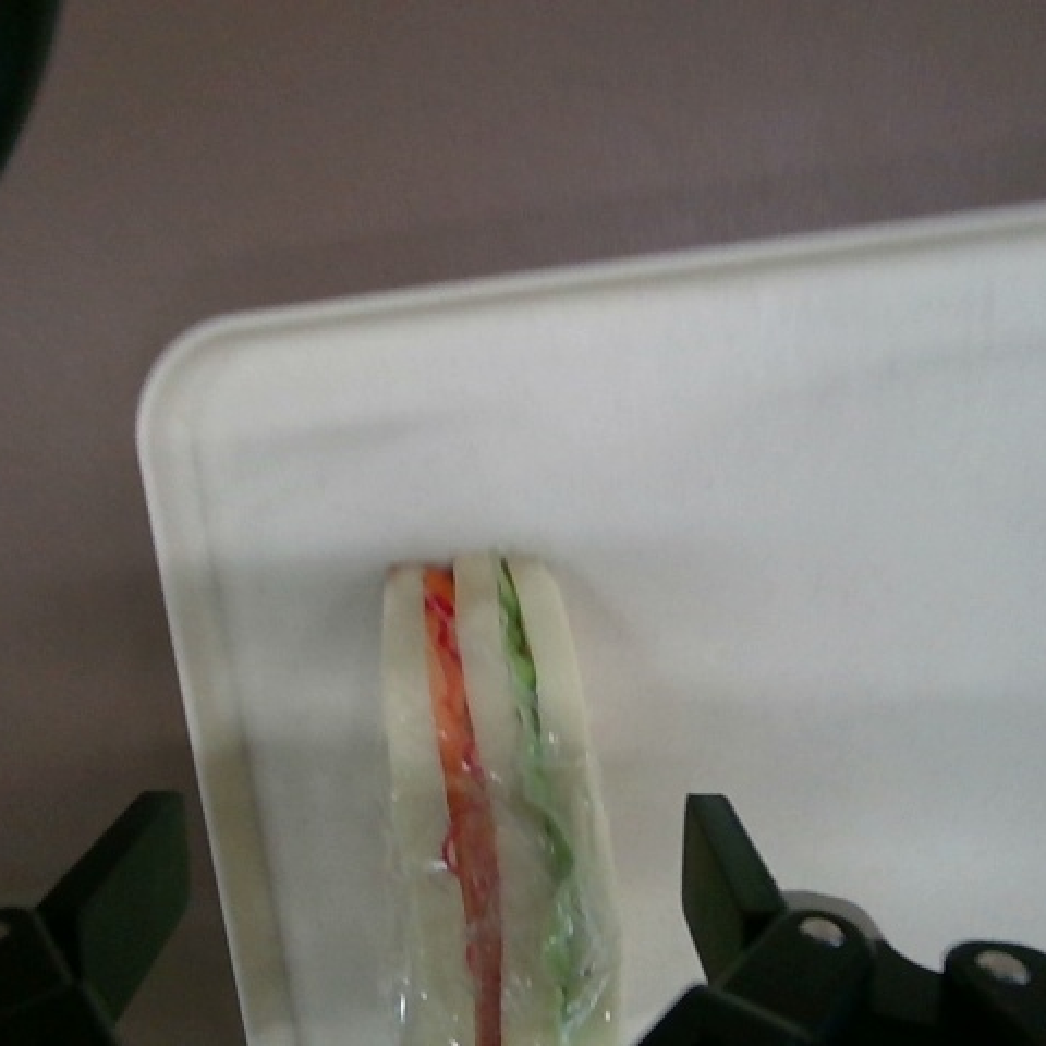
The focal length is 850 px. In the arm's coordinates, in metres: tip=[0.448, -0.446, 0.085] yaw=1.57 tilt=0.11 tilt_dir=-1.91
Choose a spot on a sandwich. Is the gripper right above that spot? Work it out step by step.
Sandwich: pixel (502, 837)
Going straight down, the gripper lands at: (470, 732)
Offset right in the picture ≈ 0.008 m
Offset up in the picture ≈ -0.023 m
Picture right, in the arm's axes = (cos(yaw), sin(yaw)) = (cos(1.57), sin(1.57)) = (0.001, 1.000)
Picture up, in the arm's axes = (-sin(yaw), cos(yaw)) = (-1.000, 0.001)
Move = offset right × picture right + offset up × picture up = 0.008 × (0.001, 1.000) + (-0.023) × (-1.000, 0.001) = (0.023, 0.008) m
Goal = tip + move = (0.448, -0.446) + (0.023, 0.008) = (0.471, -0.438) m
Length of the move = √(0.023² + 0.008²) = 0.024 m
Lined up (within 0.02 m)? 0.024 ≥ 0.02, so no
